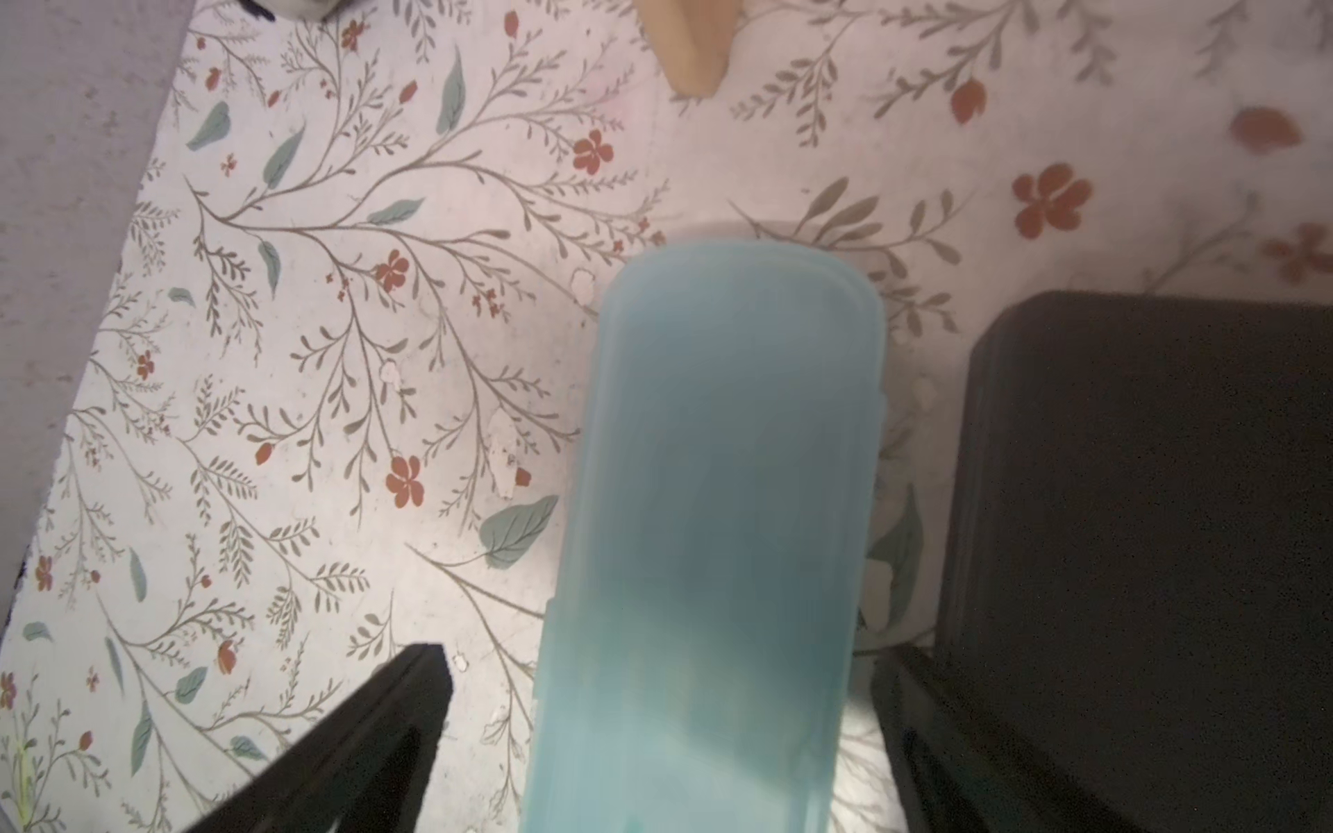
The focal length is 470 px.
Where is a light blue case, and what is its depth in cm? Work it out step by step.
Location: (700, 614)
Edges: (569, 526), (862, 567)
Size in the image = √((862 - 569)² + (567 - 526)²) = 296 px
True size ≈ 8.3 cm
Depth = focal length × true size / size in the image = 470 × 8.3 / 296 = 13.2 cm
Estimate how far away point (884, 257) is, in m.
0.122
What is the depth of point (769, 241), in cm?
13.2
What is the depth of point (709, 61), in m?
0.134
